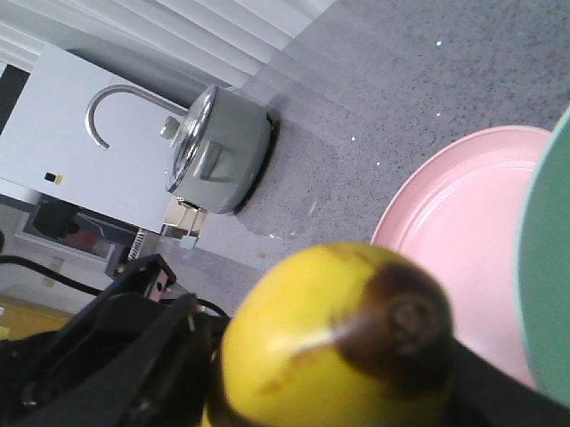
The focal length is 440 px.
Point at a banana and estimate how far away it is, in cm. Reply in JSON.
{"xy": [339, 342], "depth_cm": 7.3}
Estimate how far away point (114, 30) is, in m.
1.39
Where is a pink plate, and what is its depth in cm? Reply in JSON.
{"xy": [451, 217], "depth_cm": 34.7}
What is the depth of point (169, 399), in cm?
8.7
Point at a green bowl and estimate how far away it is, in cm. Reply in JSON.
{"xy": [543, 245], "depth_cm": 17.5}
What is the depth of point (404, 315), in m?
0.08
